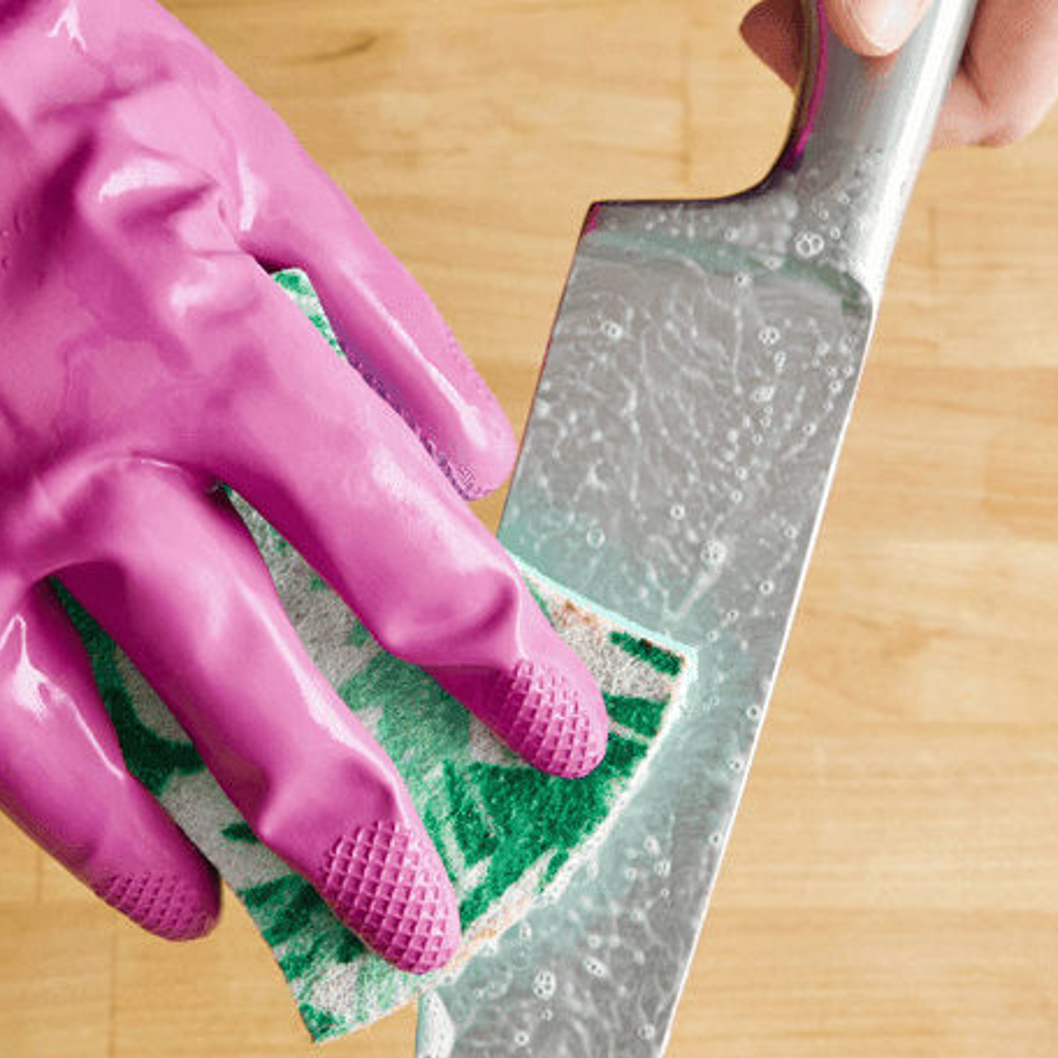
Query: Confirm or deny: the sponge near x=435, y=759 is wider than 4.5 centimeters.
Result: Yep.
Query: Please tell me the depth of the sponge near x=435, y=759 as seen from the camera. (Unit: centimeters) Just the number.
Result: 43.3
